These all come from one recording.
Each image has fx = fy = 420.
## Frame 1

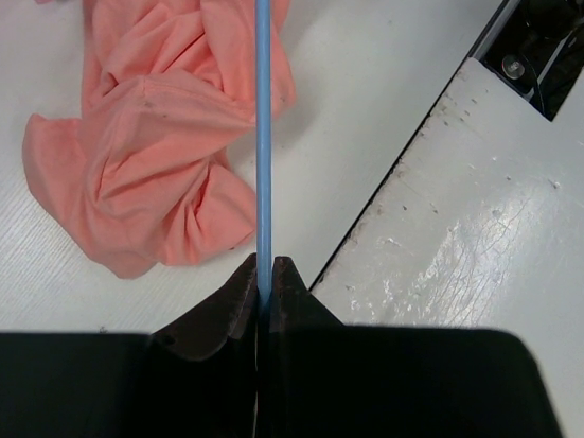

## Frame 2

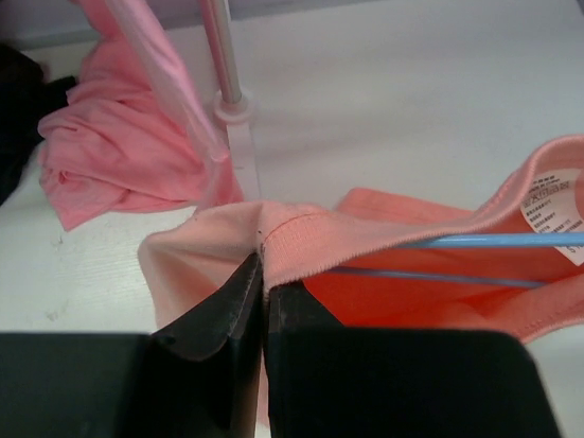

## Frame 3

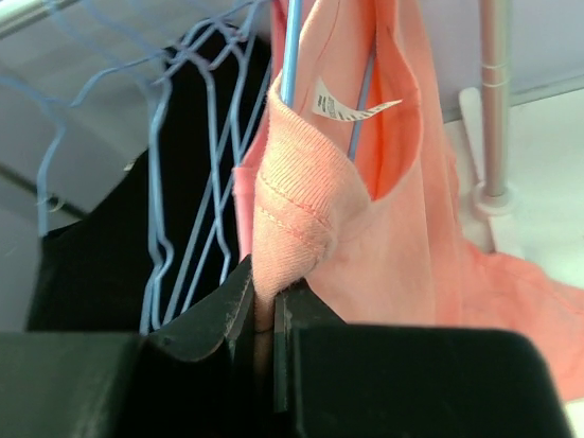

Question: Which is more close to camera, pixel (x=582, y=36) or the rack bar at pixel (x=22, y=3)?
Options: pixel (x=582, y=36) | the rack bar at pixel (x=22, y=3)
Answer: the rack bar at pixel (x=22, y=3)

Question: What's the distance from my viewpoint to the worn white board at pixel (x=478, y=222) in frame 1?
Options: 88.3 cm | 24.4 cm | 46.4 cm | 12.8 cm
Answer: 46.4 cm

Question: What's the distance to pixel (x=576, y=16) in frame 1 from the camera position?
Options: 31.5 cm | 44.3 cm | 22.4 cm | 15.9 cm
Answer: 44.3 cm

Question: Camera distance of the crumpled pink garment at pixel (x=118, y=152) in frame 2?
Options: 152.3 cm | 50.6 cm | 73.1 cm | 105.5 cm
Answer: 50.6 cm

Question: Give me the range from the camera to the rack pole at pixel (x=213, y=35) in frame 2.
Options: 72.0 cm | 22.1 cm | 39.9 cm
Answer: 39.9 cm

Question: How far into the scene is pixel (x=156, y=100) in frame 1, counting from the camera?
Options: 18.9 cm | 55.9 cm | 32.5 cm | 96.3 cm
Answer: 32.5 cm

